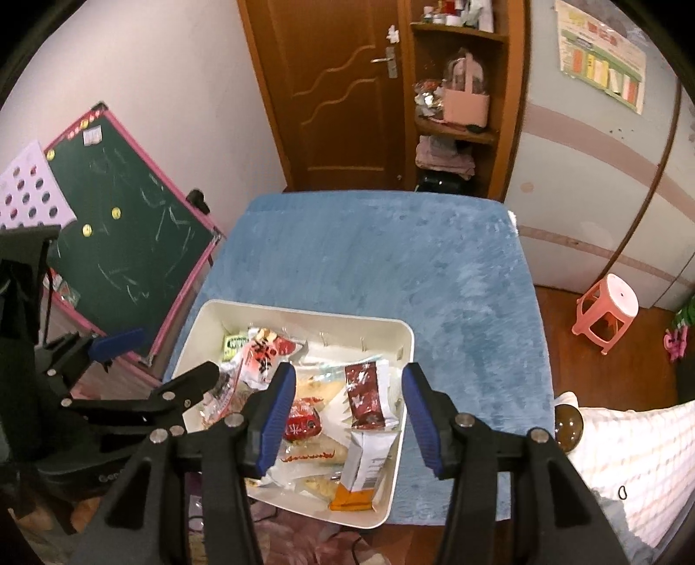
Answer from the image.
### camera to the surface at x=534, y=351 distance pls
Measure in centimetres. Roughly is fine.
Roughly 35 cm from the viewpoint.

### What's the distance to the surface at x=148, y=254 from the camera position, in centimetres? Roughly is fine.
That's 61 cm.

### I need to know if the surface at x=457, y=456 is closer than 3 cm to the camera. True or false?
false

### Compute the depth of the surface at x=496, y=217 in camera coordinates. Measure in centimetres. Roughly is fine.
The surface at x=496, y=217 sits about 53 cm away.

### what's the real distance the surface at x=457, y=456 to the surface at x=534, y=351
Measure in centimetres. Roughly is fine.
About 39 cm apart.

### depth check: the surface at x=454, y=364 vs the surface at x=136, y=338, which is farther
the surface at x=454, y=364

